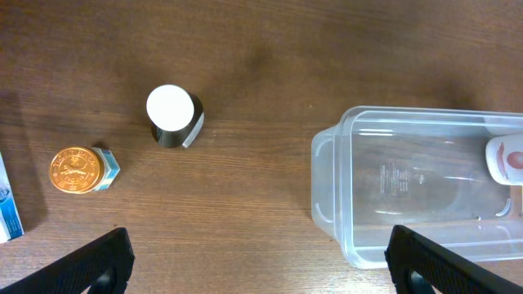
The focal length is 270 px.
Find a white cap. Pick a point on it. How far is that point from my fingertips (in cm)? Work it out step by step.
Where the fingertips would meet: at (259, 241), depth ≈ 9.5 cm
White cap: at (169, 101), depth ≈ 17.7 cm
Forward = object depth - fingertip depth = 17.7 - 9.5 = 8.2 cm
Right of the fingertips ≈ -6.1 cm
Down from the fingertips ≈ -6.5 cm
Total distance = √(forward² + right² + down²) = √(8.2² + (-6.1)² + (-6.5)²) = 12.1 cm
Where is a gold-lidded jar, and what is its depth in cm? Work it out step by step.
Location: (77, 170)
Edges: (77, 147), (77, 193)
Span in the image = 193 - 147 = 46 px
Physical span ≈ 3.8 cm
Depth = focal length · physical span / span in the image = 270 · 3.8 / 46 = 22.3 cm
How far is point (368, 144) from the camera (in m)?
0.327
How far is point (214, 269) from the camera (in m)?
0.282
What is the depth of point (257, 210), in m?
0.295
